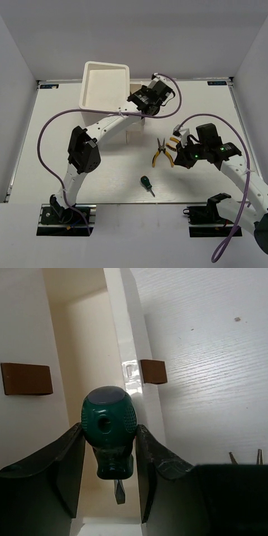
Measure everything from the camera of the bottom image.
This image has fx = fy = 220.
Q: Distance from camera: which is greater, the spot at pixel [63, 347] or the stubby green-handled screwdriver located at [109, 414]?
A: the spot at pixel [63, 347]
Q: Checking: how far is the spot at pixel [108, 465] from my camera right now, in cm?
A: approximately 13.6 cm
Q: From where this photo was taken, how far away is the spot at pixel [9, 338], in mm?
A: approximately 141 mm
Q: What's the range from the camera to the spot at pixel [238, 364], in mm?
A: approximately 288 mm
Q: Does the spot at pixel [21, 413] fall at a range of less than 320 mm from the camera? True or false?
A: true
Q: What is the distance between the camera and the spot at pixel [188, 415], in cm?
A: approximately 30.6 cm
